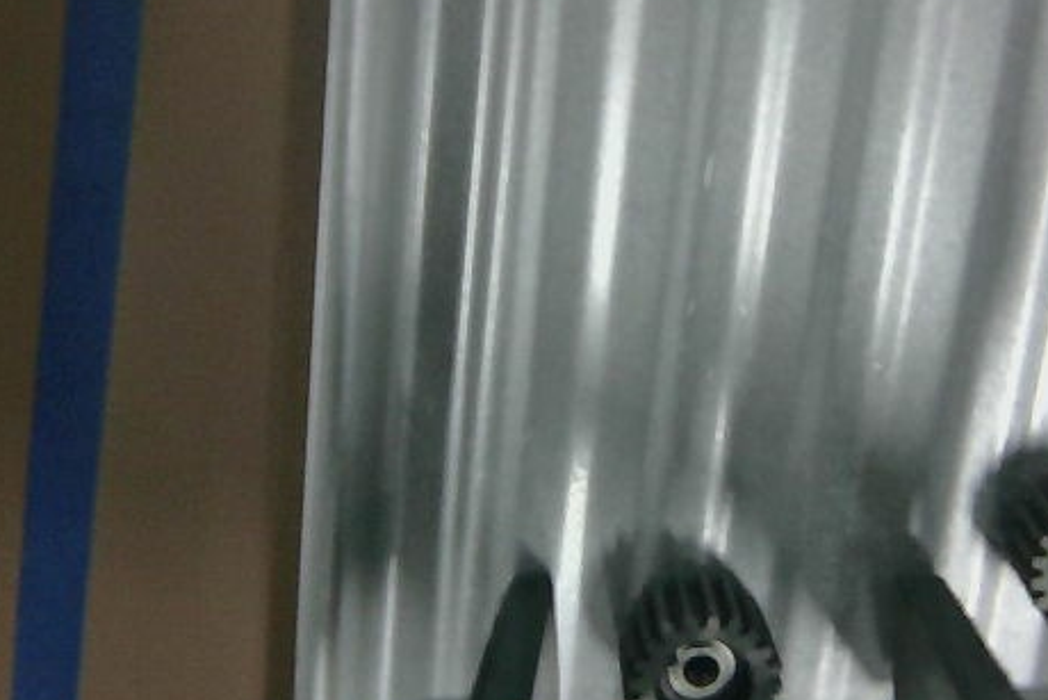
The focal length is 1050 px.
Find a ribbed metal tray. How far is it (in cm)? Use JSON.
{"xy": [853, 96], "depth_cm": 13.8}
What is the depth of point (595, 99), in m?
0.138
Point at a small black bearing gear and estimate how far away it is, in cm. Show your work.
Location: (696, 653)
Endpoints: (625, 688), (766, 628)
Apparent size = √((766 − 625)² + (688 − 628)²) = 153 px
Real size ≈ 2.0 cm
Depth = focal length × real size ÷ apparent size = 1050 × 2.0 ÷ 153 = 13.7 cm
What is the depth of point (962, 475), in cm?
14.8
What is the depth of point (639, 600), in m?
0.149
